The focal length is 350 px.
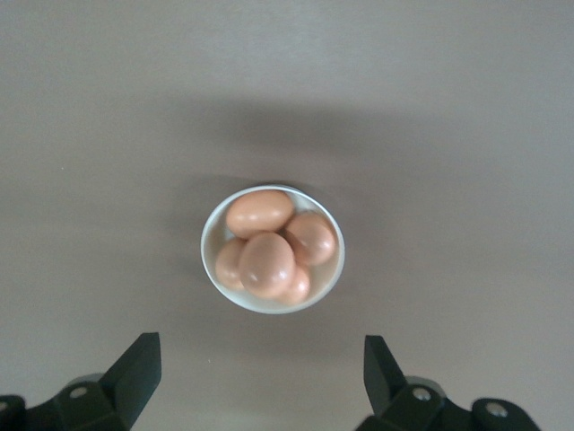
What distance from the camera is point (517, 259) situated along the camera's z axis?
33.7 centimetres

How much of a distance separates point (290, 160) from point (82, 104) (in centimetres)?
18.2

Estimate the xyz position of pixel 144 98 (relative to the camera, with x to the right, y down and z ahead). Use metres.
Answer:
(-0.120, -0.099, 0.288)

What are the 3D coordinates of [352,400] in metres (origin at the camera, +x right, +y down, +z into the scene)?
(0.075, 0.219, 0.410)

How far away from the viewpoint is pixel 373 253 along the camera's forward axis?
338 mm

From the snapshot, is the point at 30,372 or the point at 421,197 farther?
the point at 30,372

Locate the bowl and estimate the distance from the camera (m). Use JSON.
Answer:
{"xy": [216, 266], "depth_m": 0.297}

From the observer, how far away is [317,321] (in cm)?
36.8

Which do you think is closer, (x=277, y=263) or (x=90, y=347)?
(x=277, y=263)

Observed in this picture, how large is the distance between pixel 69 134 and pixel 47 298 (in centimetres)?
18.3

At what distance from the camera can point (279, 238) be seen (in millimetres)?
281

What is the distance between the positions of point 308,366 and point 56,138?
1.119 feet

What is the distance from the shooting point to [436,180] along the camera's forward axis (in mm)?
310

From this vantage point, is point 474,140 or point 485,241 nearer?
point 474,140

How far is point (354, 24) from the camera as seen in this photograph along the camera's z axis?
0.869 ft

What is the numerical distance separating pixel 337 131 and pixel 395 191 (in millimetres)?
77

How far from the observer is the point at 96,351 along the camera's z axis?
0.390m

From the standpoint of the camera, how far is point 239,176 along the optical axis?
12.26 inches
